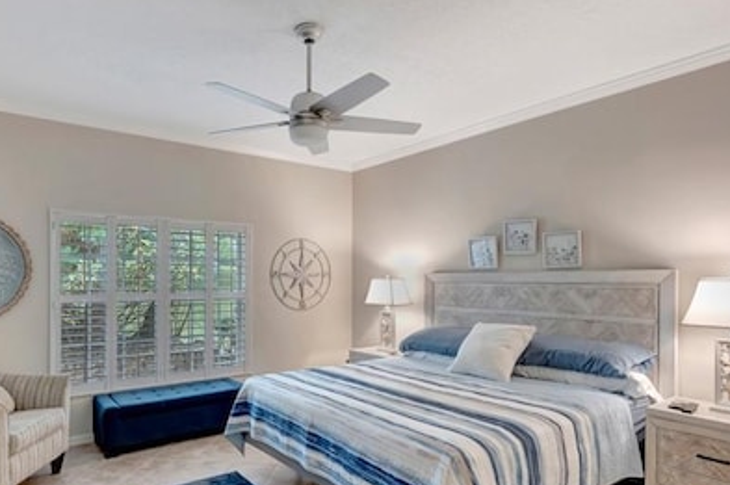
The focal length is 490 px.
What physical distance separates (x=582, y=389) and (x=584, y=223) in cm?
134

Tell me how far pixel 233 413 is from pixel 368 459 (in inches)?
53.1

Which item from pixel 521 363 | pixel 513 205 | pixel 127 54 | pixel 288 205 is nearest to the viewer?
pixel 127 54

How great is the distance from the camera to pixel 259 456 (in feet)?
12.1

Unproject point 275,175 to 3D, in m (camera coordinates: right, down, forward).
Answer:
(-0.99, -0.70, 5.25)

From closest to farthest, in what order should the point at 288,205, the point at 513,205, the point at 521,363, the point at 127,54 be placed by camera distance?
the point at 127,54
the point at 521,363
the point at 513,205
the point at 288,205

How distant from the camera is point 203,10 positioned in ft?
8.27

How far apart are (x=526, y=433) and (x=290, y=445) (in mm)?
1311

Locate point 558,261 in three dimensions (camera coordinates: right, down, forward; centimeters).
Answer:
(148, 17, 406)

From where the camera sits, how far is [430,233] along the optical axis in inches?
199

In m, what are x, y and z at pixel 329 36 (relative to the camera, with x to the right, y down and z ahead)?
(-0.22, -1.15, 2.86)

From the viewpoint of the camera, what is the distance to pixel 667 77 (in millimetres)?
3592

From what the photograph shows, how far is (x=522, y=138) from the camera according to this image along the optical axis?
14.3 feet

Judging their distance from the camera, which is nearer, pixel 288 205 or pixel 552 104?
pixel 552 104

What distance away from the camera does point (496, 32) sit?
2976 millimetres

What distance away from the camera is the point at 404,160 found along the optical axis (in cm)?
540

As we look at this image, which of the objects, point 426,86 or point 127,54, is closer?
point 127,54

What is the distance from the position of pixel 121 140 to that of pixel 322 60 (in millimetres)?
2169

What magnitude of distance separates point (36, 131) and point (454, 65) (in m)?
3.25

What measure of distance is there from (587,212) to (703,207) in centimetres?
71

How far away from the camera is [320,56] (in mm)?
3094

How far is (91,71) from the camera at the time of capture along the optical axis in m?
3.14
